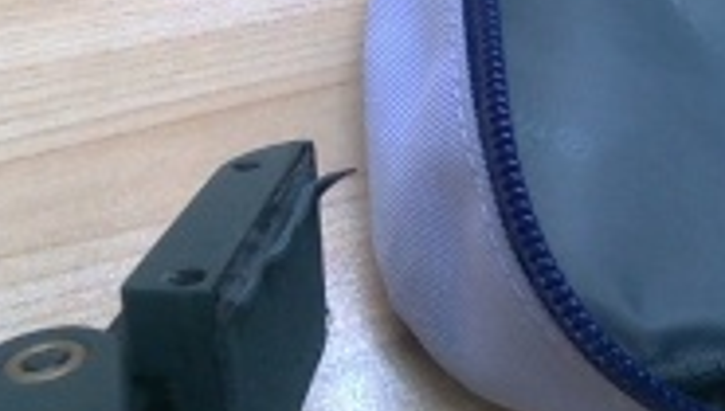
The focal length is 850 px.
Distance (the point at <248, 244>, the blue zipper located at <527, 236>)	3 cm.
the point at <143, 244> vs the blue zipper located at <527, 236> depth delta	4 cm.
which farther the point at <621, 209> vs the point at <248, 244>	The point at <621, 209>.
the point at <605, 197> depth estimate	13 cm.
